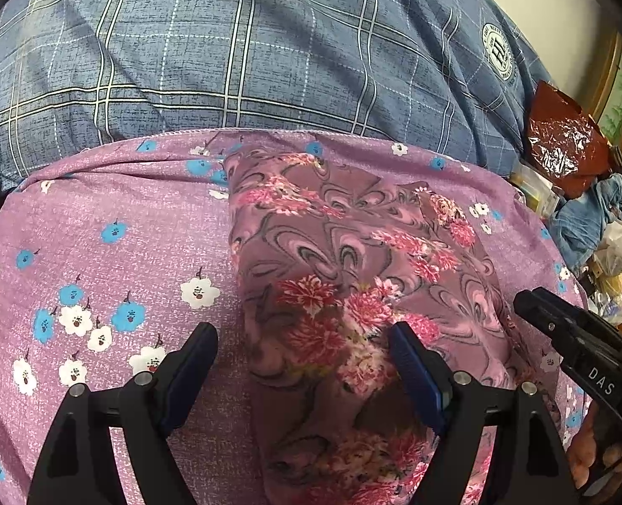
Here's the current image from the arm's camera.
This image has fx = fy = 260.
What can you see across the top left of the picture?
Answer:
It is blue plaid fabric with white and dark lines.
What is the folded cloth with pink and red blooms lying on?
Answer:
A purple flowered sheet
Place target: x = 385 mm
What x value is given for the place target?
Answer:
385 mm
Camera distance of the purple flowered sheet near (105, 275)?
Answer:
13.1 centimetres
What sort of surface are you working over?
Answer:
A soft, cloth-covered surface
